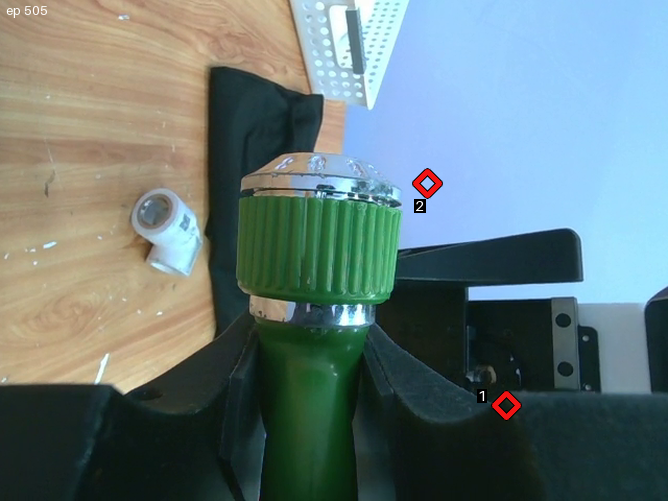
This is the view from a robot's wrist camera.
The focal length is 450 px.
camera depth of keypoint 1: 3.5 cm
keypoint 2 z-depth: 81.8 cm
